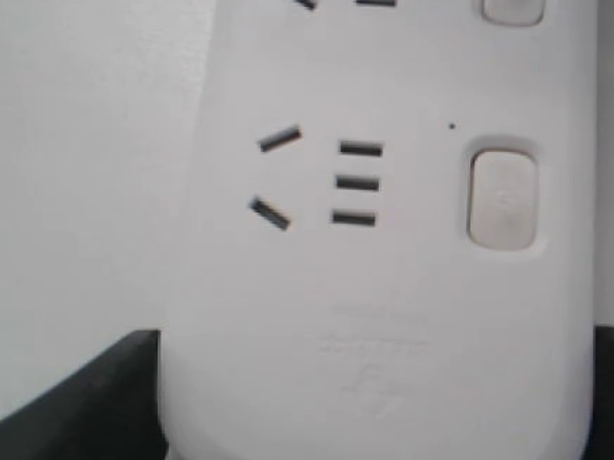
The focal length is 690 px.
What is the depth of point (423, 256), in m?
0.113
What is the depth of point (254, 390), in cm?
10.8
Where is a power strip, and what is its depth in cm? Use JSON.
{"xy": [379, 336], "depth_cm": 10.9}
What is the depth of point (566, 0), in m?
0.129
